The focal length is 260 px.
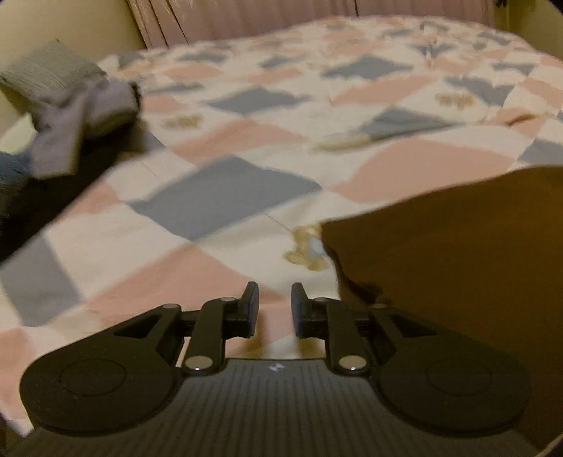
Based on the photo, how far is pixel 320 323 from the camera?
0.10m

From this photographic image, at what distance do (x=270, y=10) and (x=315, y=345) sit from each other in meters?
1.84

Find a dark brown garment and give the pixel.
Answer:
[457,253]

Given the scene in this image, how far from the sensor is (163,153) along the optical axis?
1.212 ft

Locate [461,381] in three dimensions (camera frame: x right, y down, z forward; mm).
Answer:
(44, 37, 42)

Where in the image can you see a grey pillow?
(46, 73)

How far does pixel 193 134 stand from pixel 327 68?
0.35 m

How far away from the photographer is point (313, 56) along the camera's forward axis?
59.2 cm

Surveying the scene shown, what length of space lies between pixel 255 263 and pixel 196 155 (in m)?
0.22

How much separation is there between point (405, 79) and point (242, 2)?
151.6 centimetres

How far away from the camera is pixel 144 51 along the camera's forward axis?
0.93 m

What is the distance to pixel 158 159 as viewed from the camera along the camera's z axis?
0.36 metres

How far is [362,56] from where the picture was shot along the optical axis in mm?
510

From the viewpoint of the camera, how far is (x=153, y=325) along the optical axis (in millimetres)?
85

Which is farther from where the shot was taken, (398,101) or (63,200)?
(398,101)

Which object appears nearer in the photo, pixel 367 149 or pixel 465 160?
pixel 465 160

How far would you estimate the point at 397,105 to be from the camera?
35.0 centimetres

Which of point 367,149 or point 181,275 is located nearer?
point 181,275

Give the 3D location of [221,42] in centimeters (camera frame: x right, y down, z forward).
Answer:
(-25.6, -83.3, 95.3)

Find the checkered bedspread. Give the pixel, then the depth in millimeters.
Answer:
(246,140), 361 millimeters
